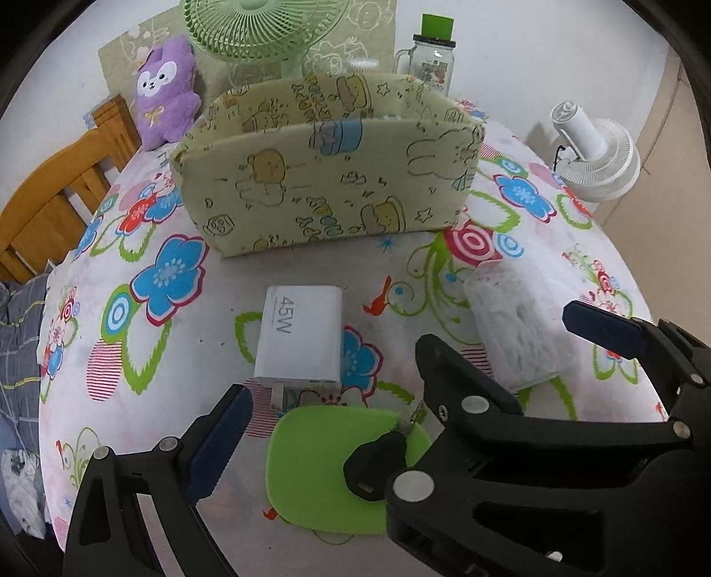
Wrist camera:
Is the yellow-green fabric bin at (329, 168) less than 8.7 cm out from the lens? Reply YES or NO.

NO

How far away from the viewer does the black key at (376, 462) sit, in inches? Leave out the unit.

4.7

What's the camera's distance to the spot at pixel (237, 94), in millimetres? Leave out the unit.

184

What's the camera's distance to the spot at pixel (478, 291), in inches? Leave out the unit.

6.9

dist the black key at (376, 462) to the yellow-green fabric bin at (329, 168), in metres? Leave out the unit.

0.159

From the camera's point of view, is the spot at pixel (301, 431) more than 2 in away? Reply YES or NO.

YES

